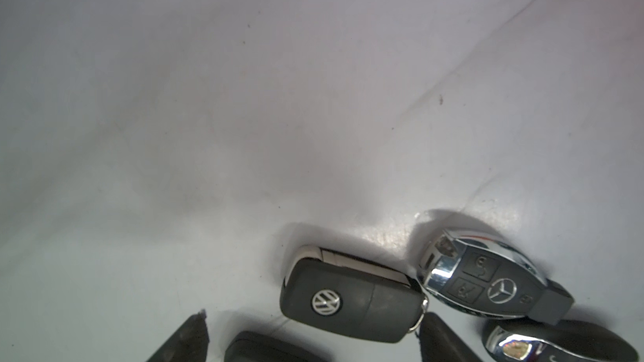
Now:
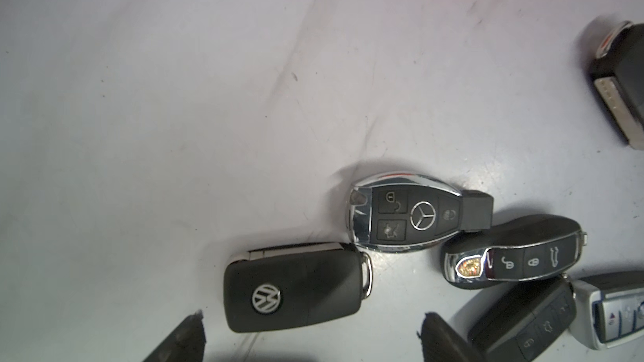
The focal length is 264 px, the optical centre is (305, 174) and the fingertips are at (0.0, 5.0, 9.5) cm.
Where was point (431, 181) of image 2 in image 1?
[522, 260]
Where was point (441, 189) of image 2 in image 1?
[531, 274]
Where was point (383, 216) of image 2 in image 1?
[465, 276]
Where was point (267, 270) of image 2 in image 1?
[337, 279]
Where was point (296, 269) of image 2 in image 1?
[362, 288]
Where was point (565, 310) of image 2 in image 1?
out of view
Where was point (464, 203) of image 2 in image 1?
[544, 294]
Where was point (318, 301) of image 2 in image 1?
[369, 321]
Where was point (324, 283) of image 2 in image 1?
[381, 309]
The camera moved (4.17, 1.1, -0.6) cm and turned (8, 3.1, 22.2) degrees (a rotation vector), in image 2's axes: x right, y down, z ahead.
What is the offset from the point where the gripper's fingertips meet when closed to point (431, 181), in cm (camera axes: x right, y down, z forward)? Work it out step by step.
Match in image 1: (522, 260)
Lens distortion: small
Without the rotation = (522, 260) rotated by (-8, -3.1, -22.2) degrees = (529, 210)
Shift in x = 529 - 431 = 98 px
Pixels from centre = 529 - 305 = 224 px
Depth = (focal length * move right - pixels from centre * move ahead) / shift = (264 * 4.17 - 224 * (-0.6)) / 98 = (1100.88 - (-134.4)) / 98 = 1235.28 / 98 = 12.6 cm
Right of the camera = (x - centre x) * depth / focal length = (431 - 305) * 12.6 / 264 = 6.0 cm
Down from the camera = (y - centre y) * depth / focal length = (181 - 174) * 12.6 / 264 = 0.3 cm
Offset = (right, down, depth) - fingertips = (6.0, 0.3, 12.6) - (0.0, 5.0, 9.5) = (6.0, -4.7, 3.1) cm
Between the fingers? no
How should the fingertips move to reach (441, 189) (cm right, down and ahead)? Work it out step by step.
Match in image 1: (531, 274)
Lens distortion: small
Without the rotation = (531, 274) rotated by (-8, -3.1, -22.2) degrees = (543, 220)
Shift in x = 543 - 441 = 102 px
Pixels from centre = 543 - 305 = 238 px
Depth = (focal length * move right - pixels from centre * move ahead) / shift = (264 * 4.17 - 238 * (-0.6)) / 102 = (1100.88 - (-142.8)) / 102 = 1243.68 / 102 = 12.2 cm
Right of the camera = (x - centre x) * depth / focal length = (441 - 305) * 12.2 / 264 = 6.3 cm
Down from the camera = (y - centre y) * depth / focal length = (189 - 174) * 12.2 / 264 = 0.7 cm
Offset = (right, down, depth) - fingertips = (6.3, 0.7, 12.2) - (0.0, 5.0, 9.5) = (6.3, -4.3, 2.7) cm
Between the fingers? no
